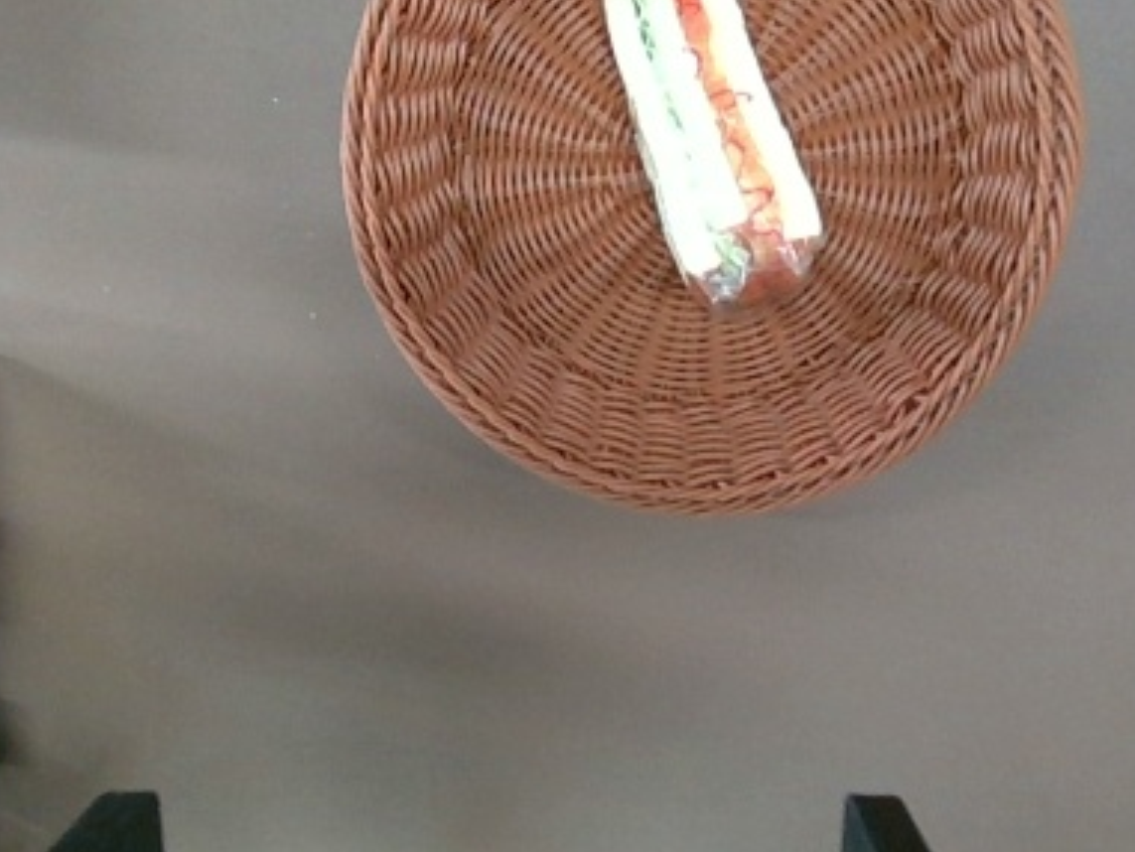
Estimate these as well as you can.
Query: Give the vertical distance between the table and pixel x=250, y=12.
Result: 0.0 centimeters
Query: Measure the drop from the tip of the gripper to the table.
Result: 39.3 centimeters
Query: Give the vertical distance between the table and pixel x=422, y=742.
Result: 0.0 centimeters
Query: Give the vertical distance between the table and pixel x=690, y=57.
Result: 7.4 centimeters
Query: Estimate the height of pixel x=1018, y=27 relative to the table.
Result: 5.2 centimeters
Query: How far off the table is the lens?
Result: 52.8 centimeters
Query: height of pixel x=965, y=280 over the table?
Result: 3.1 centimeters
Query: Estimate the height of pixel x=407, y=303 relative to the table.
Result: 5.0 centimeters
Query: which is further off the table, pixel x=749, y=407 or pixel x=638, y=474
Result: pixel x=638, y=474
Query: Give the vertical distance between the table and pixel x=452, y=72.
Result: 1.6 centimeters
